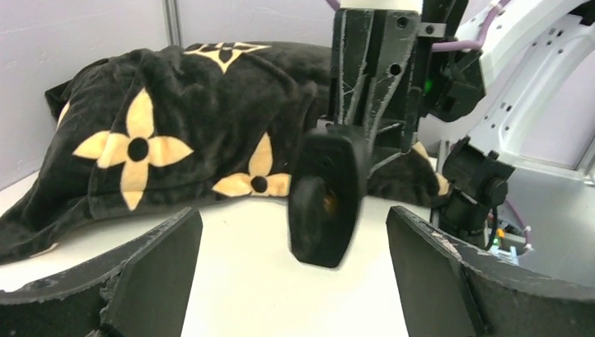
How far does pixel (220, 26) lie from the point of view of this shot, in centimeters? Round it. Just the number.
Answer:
91
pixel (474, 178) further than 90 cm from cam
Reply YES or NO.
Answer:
NO
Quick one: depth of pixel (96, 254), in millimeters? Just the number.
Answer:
506
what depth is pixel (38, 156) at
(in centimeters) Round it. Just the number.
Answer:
69
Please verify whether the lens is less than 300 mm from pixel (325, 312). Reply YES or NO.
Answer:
NO
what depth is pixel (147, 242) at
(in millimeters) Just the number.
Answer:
103
